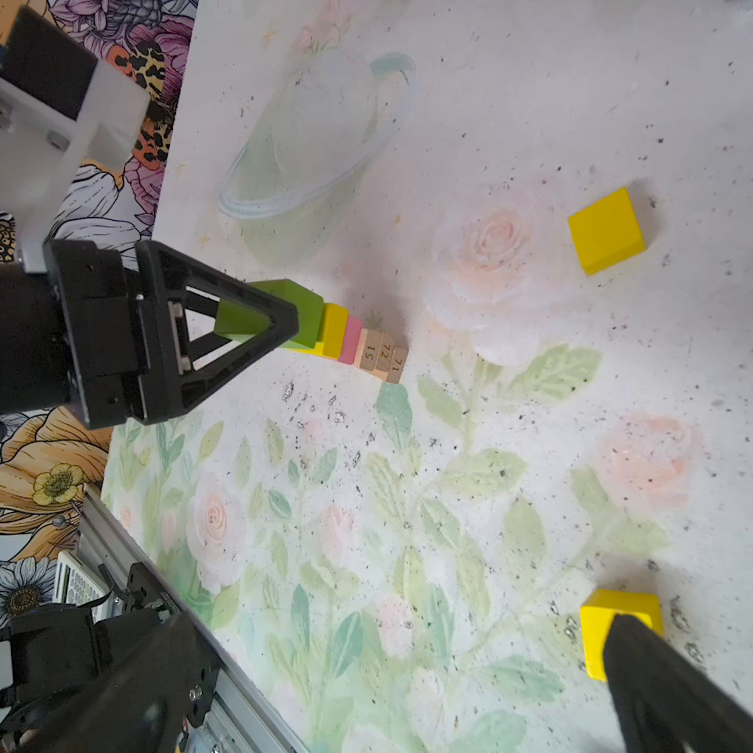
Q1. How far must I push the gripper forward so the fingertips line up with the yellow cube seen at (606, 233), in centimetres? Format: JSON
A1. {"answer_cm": 16.8}

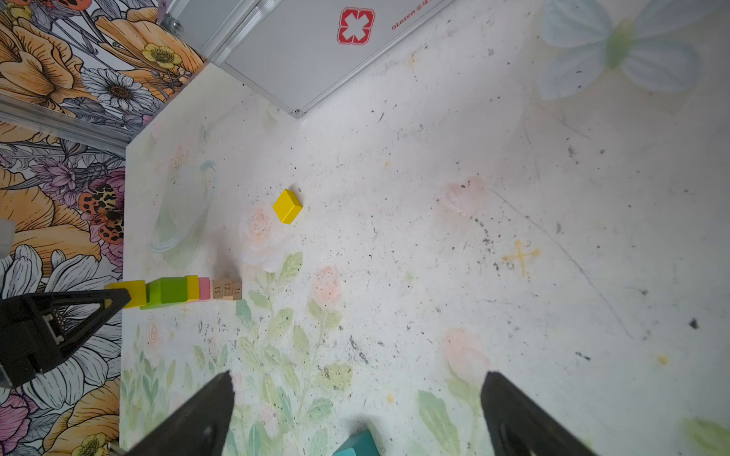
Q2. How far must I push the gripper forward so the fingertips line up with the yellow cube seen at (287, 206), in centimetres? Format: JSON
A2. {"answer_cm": 25.0}

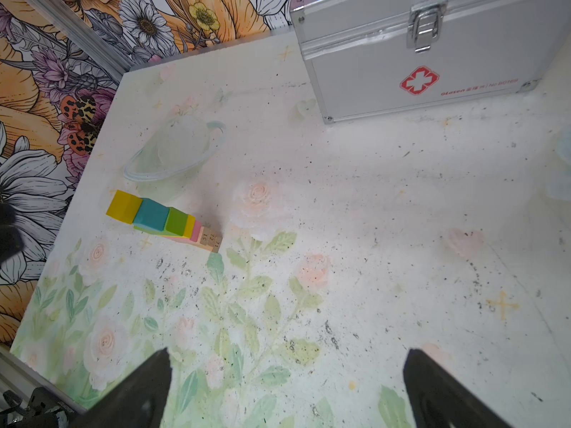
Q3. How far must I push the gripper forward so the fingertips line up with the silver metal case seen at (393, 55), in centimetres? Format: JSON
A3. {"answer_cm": 25.1}

